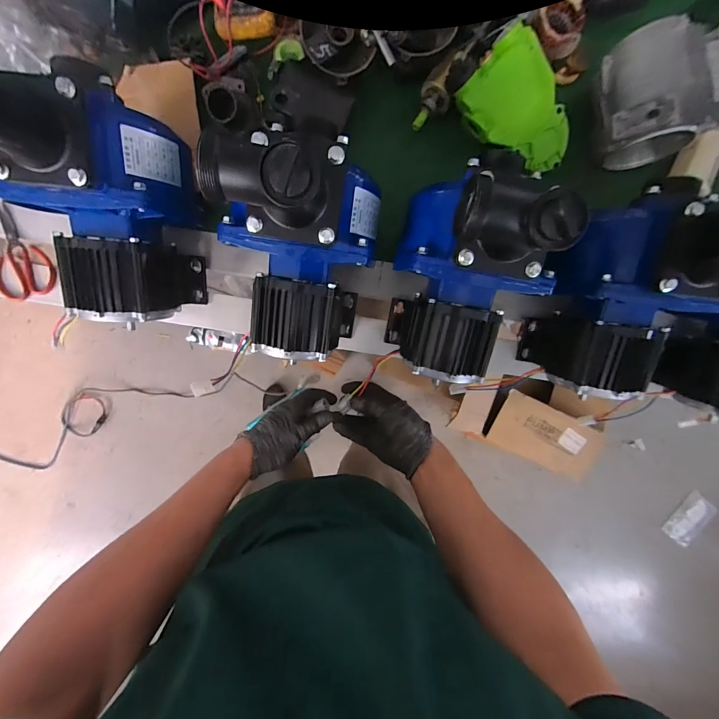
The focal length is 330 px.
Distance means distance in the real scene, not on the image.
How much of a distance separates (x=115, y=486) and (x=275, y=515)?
1.263 metres

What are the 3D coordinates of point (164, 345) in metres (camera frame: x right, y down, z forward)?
(-0.752, -0.054, 1.288)

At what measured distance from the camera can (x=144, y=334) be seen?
128.2 cm

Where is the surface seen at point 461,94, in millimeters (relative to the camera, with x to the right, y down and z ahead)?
(157, -407, 512)

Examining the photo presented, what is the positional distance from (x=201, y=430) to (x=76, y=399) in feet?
1.472

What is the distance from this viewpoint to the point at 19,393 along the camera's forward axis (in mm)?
1266

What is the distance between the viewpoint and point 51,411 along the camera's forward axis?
4.257 ft

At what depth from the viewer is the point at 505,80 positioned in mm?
490

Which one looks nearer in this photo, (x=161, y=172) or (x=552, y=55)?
(x=161, y=172)

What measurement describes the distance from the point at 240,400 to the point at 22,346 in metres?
0.814

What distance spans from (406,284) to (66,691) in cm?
58.3

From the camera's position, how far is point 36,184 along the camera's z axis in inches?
14.20

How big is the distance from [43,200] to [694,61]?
870 mm

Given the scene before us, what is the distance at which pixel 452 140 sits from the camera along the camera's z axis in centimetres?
56.5

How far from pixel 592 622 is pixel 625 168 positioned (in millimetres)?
1684

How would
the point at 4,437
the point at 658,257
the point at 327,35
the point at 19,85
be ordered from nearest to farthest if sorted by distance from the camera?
1. the point at 19,85
2. the point at 658,257
3. the point at 327,35
4. the point at 4,437

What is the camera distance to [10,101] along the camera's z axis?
11.92 inches

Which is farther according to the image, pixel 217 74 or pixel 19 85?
pixel 217 74

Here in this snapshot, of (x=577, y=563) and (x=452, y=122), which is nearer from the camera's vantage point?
(x=452, y=122)

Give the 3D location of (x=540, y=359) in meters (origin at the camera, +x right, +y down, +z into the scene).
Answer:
(0.319, -0.001, 0.588)

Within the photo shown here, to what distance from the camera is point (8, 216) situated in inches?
21.28

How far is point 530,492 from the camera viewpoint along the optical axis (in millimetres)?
1178

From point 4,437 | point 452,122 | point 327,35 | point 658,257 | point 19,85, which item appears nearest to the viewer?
point 19,85
